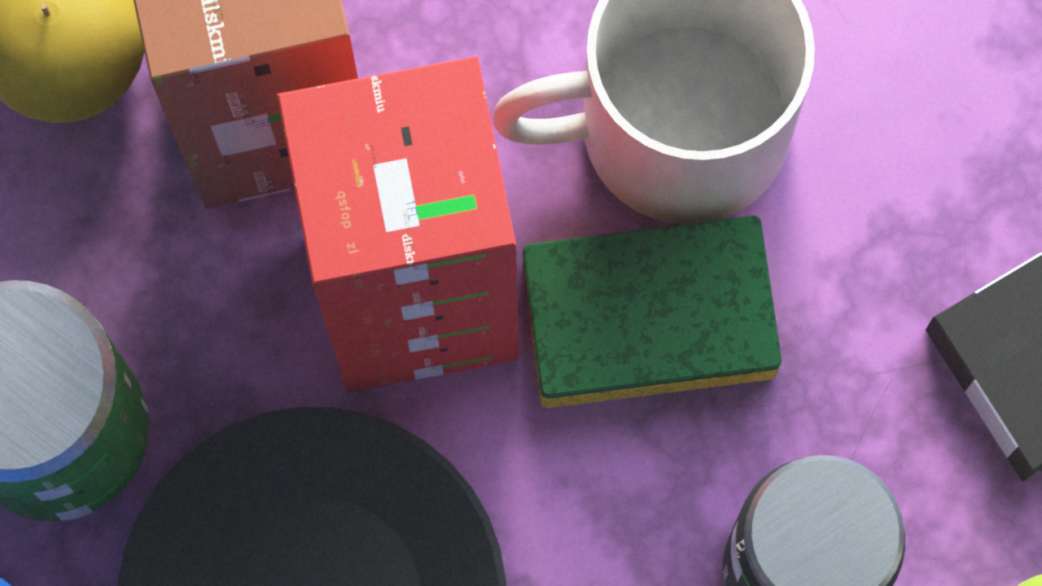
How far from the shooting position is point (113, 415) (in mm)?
1152

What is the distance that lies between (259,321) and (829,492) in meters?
0.254

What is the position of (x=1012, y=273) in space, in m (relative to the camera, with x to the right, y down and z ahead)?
(0.191, -0.007, 1.234)

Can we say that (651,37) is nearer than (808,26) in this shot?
No

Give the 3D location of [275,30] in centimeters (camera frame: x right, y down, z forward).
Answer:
(-8.4, -9.0, 108.7)

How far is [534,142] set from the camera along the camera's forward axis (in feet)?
4.072

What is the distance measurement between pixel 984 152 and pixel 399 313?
27.8 cm

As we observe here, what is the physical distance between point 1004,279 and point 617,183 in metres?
0.155

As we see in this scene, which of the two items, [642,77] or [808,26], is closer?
[808,26]

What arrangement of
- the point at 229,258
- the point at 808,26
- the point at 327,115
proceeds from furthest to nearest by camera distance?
the point at 229,258, the point at 808,26, the point at 327,115

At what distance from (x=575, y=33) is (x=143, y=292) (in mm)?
202

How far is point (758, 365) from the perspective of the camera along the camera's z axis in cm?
122.6

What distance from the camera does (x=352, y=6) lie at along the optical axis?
1.285 metres

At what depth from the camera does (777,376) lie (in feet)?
4.111

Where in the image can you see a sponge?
(651, 312)

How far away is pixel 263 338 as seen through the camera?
1.257 metres

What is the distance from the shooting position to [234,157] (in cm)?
120.3

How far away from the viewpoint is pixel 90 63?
1224 millimetres
